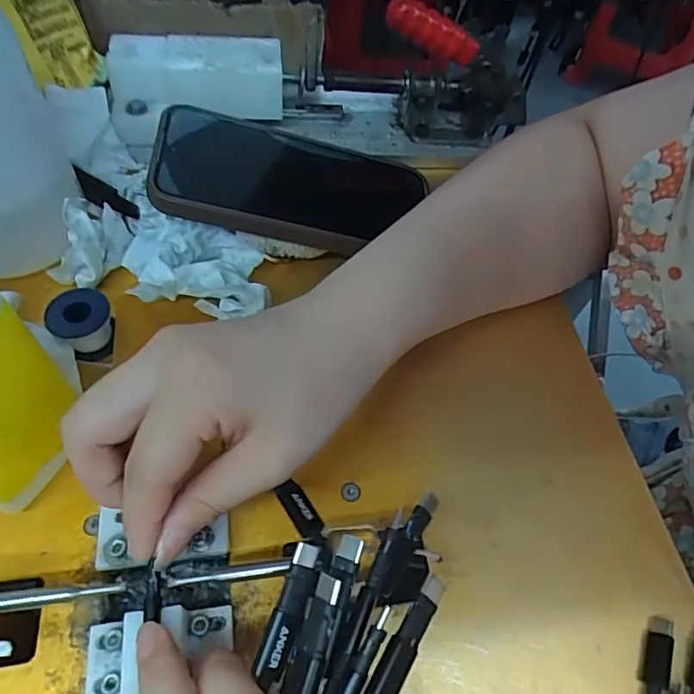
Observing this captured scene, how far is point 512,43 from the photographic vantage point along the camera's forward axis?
0.674m

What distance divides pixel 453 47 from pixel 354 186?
11.0 cm

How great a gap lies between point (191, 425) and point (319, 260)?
16.8cm

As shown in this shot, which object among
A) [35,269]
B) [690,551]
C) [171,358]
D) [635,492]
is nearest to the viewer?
[171,358]

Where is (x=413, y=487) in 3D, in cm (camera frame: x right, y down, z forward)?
(3.1, 6.5, 25.7)

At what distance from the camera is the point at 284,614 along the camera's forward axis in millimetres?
175

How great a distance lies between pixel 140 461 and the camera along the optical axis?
0.599 ft

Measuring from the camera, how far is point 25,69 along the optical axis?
254 millimetres

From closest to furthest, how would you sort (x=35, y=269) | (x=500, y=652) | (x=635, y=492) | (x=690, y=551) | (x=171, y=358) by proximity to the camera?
(x=171, y=358) → (x=500, y=652) → (x=635, y=492) → (x=35, y=269) → (x=690, y=551)

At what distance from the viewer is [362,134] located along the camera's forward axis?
14.87 inches

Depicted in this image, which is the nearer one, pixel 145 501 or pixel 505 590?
pixel 145 501

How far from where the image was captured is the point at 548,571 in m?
0.243

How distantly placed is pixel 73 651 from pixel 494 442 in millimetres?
198

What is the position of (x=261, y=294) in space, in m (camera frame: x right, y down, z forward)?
(-0.044, -0.027, 0.289)

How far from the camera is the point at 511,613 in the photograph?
23.1 cm

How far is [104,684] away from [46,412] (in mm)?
101

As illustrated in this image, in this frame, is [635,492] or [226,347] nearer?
[226,347]

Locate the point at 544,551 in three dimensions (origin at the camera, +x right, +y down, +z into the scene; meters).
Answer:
(0.087, 0.090, 0.247)

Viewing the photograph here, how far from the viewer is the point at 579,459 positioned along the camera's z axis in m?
0.270

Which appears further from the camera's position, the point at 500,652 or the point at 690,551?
the point at 690,551

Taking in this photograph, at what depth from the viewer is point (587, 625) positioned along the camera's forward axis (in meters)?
0.231

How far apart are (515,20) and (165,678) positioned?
70.2cm
